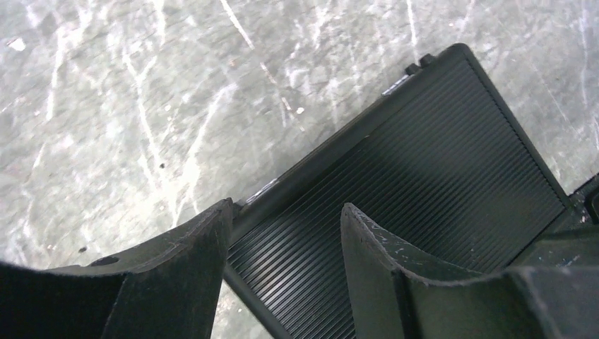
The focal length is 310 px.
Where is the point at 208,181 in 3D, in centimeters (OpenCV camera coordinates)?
(-8.7, 1.0, 29.6)

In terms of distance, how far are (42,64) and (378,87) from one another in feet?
1.053

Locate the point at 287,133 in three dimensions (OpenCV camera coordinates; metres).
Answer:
(-0.011, -0.039, 0.309)

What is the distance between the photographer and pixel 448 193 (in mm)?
269

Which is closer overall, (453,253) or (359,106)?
(453,253)

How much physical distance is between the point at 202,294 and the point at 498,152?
0.284 m

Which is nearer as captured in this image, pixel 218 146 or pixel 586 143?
pixel 218 146

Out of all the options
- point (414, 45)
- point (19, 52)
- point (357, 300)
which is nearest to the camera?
point (357, 300)

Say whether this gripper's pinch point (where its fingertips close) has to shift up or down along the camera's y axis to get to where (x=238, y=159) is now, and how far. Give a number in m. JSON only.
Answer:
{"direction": "up", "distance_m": 0.029}

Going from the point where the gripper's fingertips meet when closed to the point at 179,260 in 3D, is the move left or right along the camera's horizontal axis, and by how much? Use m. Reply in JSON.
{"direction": "left", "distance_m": 0.027}

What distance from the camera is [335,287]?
25.2cm

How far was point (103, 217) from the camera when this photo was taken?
0.279m

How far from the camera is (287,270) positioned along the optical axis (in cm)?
24.5

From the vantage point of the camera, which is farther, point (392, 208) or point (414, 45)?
point (414, 45)

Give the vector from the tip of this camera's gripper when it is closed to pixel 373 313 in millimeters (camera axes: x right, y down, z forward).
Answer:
(27, 23, -64)

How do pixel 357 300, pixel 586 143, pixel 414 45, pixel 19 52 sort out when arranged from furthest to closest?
pixel 586 143 → pixel 414 45 → pixel 19 52 → pixel 357 300

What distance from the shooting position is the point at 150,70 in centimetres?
28.6

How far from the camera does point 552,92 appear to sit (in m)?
0.365

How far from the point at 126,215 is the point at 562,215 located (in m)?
0.414

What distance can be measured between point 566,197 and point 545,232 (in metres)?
0.045

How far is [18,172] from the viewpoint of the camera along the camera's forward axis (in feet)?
0.876

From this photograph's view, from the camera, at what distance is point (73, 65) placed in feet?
0.901

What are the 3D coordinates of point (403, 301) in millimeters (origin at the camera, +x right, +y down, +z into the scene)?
(21, 26, 62)

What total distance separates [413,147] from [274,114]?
13.6cm

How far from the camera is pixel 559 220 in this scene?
288 millimetres

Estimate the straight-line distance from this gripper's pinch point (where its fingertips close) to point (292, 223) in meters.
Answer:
0.098

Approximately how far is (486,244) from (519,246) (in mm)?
36
